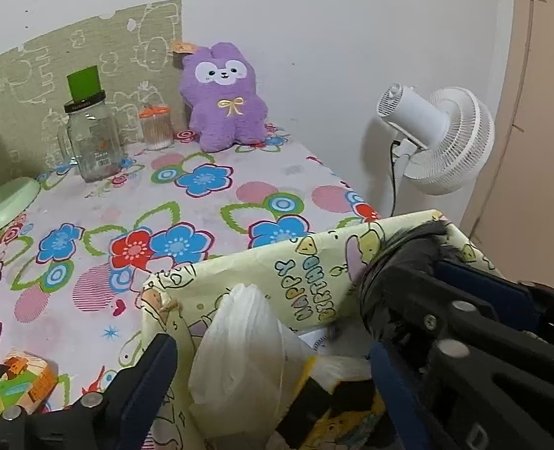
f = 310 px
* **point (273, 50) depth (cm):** 56.5
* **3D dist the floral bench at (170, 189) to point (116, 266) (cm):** 14.9
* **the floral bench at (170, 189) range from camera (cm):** 40.1
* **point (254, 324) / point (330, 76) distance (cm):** 65.6
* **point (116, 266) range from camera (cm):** 28.4
